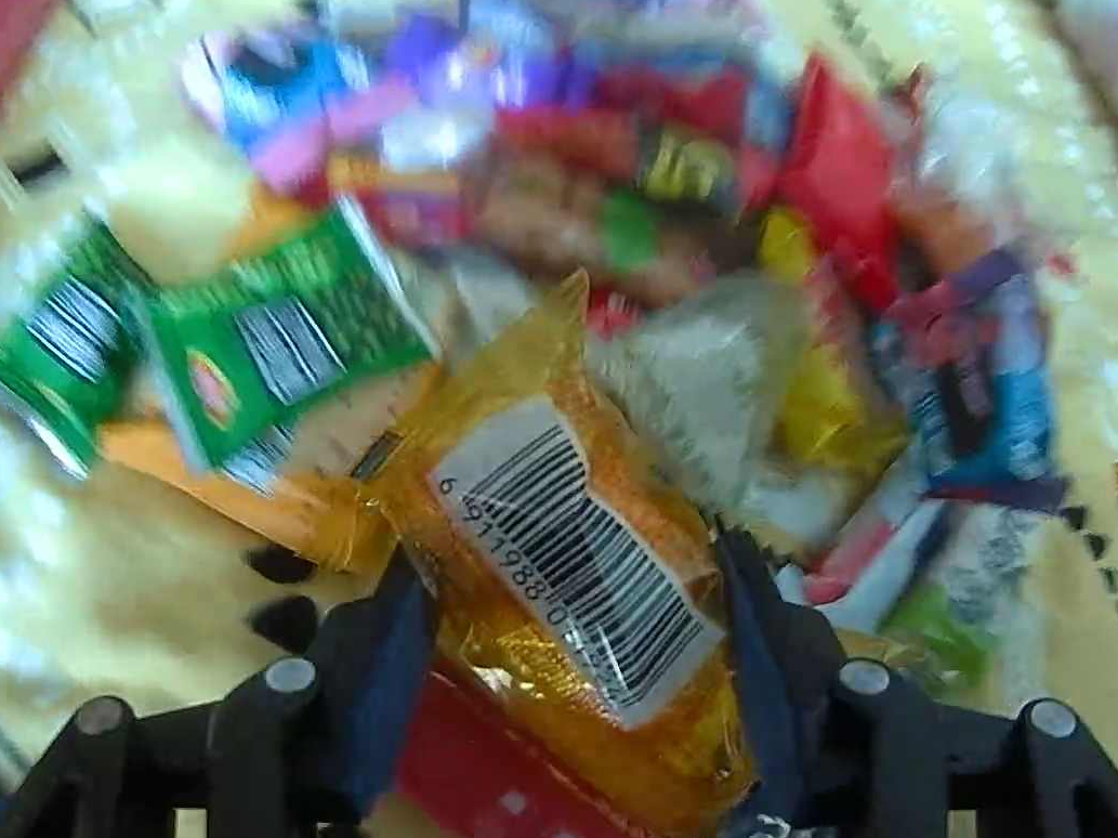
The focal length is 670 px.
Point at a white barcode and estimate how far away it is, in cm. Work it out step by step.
Position in the image: (514, 485)
Endpoints: (523, 602), (628, 525)
Size in pixels = √((628 − 523)² + (602 − 525)²) = 130 px
Real size ≈ 2.2 cm
Depth = focal length × real size ÷ size in pixels = 670 × 2.2 ÷ 130 = 11.3 cm
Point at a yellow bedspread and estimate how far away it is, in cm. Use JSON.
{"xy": [22, 592], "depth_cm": 11.1}
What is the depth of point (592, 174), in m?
0.193
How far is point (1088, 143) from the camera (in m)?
0.389
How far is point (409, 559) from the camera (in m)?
0.103
